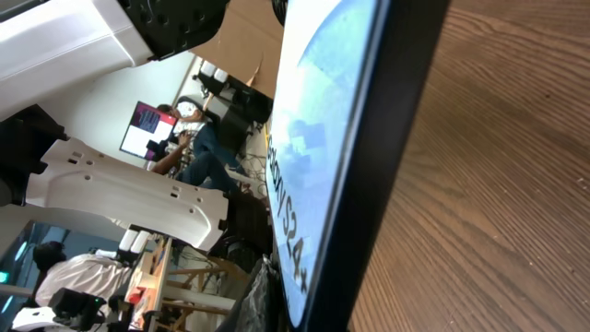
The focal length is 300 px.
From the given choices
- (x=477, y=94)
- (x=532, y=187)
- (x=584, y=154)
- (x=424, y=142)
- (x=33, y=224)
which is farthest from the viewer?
(x=33, y=224)

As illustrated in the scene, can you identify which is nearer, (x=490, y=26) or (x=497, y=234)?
(x=497, y=234)

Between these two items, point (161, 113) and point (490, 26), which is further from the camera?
point (161, 113)

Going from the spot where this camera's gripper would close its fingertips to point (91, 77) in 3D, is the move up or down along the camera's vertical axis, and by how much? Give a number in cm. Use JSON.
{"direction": "up", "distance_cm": 10.0}

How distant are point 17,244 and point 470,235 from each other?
4193mm

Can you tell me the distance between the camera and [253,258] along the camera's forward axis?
382 millimetres

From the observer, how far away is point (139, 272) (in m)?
1.688

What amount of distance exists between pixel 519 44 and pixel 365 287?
0.314 m

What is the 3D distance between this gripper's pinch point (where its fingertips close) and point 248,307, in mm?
33

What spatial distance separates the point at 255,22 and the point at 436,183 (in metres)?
0.760

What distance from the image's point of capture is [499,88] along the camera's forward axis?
31.0cm

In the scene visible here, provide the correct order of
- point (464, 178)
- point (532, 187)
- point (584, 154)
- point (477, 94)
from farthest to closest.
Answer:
point (477, 94), point (464, 178), point (532, 187), point (584, 154)

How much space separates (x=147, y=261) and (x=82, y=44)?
6.299 feet

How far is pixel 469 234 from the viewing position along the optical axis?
27.8 centimetres

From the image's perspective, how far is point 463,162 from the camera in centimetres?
31.2

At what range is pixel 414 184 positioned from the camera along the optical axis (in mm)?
355

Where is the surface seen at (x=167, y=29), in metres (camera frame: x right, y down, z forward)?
(-0.084, -0.090, 0.198)

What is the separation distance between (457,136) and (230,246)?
11.56 inches

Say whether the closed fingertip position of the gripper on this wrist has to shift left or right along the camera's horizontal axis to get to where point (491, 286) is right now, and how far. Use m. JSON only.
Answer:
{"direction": "right", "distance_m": 0.166}

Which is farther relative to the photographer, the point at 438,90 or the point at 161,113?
the point at 161,113

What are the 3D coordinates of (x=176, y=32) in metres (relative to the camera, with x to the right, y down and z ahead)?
(-0.078, -0.089, 0.200)

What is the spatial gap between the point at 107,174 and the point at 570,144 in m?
0.424

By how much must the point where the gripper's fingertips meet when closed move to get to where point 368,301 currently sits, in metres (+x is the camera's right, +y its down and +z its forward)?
(0.088, 0.123, 0.251)

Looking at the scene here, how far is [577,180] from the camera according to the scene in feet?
0.741

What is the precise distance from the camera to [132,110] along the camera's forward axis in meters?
3.663

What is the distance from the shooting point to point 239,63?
36.85 inches

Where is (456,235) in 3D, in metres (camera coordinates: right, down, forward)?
(0.159, 0.068, 0.288)
